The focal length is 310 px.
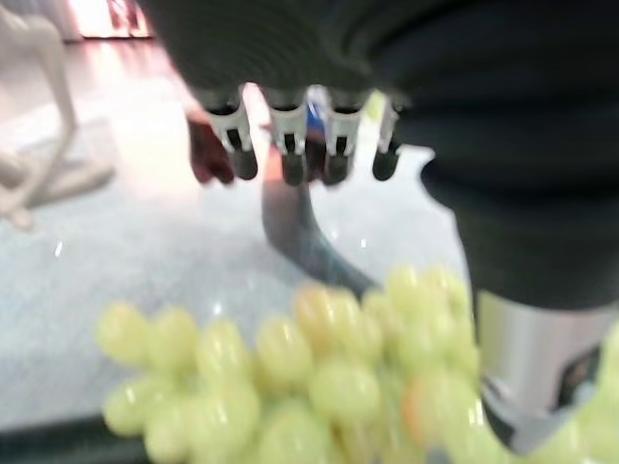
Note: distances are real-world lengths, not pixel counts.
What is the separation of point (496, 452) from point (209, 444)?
9.9 cm

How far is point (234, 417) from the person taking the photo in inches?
4.20

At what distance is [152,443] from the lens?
0.113 m

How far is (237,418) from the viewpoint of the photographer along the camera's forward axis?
0.107 m

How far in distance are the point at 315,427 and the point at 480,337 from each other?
74 millimetres

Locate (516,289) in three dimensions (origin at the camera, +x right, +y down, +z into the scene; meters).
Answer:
(0.037, 0.010, 0.055)

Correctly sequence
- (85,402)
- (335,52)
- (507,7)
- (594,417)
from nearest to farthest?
(507,7)
(335,52)
(594,417)
(85,402)

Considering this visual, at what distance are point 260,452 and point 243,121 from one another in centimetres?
12.9

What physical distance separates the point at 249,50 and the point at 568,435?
0.164 m

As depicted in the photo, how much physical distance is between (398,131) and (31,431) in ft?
0.645

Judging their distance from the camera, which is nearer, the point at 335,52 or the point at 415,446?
the point at 335,52

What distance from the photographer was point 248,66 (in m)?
0.086

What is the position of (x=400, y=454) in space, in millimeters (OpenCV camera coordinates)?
(36, 87, 118)

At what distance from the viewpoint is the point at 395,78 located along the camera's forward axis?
0.059 m

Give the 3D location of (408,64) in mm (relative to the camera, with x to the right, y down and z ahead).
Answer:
(17, -29, 55)

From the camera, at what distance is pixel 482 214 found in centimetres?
5.2

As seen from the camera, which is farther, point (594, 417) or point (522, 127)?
point (594, 417)

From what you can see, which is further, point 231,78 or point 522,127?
point 231,78

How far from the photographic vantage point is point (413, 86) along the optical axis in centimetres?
5.7

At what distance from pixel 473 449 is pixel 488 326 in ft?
0.231

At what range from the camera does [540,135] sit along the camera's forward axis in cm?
4.4

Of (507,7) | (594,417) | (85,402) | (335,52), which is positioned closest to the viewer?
(507,7)

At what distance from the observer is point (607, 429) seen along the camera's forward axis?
11.0cm
